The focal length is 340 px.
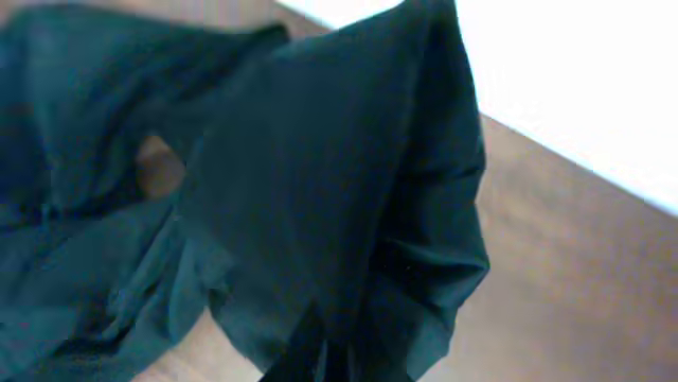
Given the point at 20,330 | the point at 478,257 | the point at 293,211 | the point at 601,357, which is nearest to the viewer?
the point at 478,257

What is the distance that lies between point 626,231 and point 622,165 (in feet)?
0.229

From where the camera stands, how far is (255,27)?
41.1 centimetres

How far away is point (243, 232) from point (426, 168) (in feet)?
0.298

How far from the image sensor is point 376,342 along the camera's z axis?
0.066 meters

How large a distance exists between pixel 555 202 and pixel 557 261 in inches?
2.44

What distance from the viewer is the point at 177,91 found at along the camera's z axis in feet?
1.175

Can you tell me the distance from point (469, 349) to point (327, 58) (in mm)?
310

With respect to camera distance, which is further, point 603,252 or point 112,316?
point 603,252

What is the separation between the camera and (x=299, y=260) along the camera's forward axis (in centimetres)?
14.9

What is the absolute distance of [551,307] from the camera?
0.335 m

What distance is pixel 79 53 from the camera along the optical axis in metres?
0.367

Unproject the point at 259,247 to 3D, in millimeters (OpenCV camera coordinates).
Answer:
(-36, 27, 160)

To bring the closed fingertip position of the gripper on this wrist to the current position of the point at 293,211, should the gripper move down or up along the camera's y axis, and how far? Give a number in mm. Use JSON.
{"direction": "up", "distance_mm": 25}

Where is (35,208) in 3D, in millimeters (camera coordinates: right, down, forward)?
(-295, 18, 334)

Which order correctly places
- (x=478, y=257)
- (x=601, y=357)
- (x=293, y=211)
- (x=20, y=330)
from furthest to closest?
(x=601, y=357)
(x=20, y=330)
(x=293, y=211)
(x=478, y=257)

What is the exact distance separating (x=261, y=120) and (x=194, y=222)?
72 mm

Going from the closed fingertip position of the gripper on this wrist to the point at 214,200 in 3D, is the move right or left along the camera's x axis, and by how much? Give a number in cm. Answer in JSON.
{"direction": "left", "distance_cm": 6.0}

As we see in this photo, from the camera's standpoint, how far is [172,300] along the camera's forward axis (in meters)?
0.312

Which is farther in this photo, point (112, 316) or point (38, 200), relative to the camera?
point (38, 200)

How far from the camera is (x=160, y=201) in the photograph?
0.352m

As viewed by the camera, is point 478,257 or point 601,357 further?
point 601,357

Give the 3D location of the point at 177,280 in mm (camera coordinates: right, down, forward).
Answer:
(-145, 83, 314)

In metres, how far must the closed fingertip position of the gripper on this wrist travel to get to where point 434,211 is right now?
0.055

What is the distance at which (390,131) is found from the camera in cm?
12.4

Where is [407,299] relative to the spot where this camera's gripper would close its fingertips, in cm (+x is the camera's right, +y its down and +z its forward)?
(2.8, 0.8, 3.8)

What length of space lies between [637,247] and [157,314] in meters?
0.476
